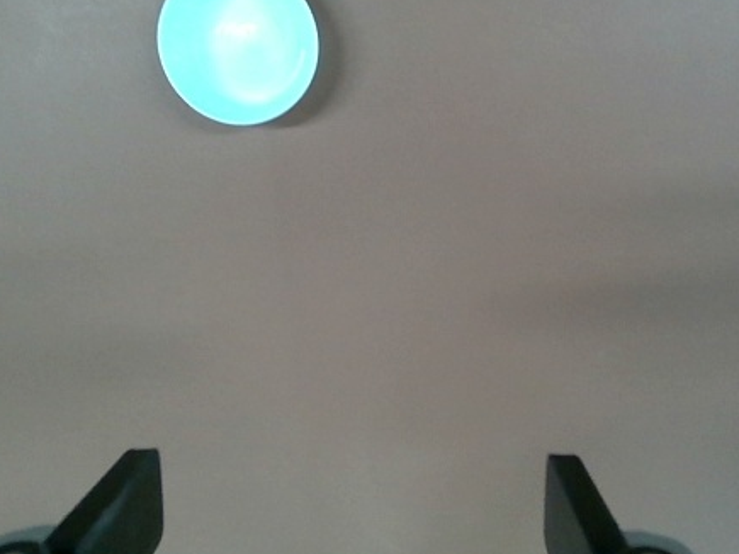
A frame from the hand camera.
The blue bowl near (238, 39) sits 0.44 m from the gripper's fingertips.
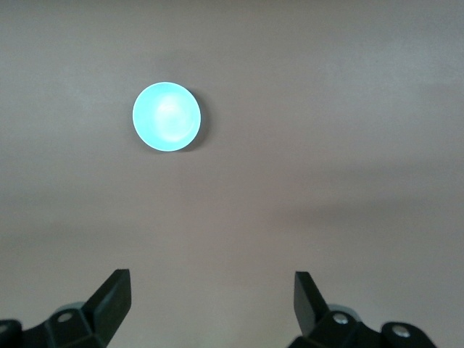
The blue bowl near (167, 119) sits 0.42 m from the gripper's fingertips.
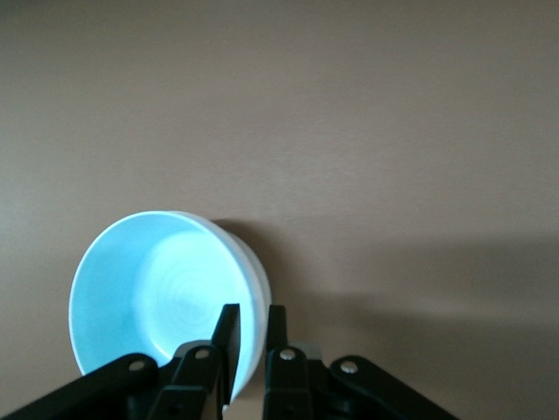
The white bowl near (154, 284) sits 0.11 m from the gripper's fingertips.
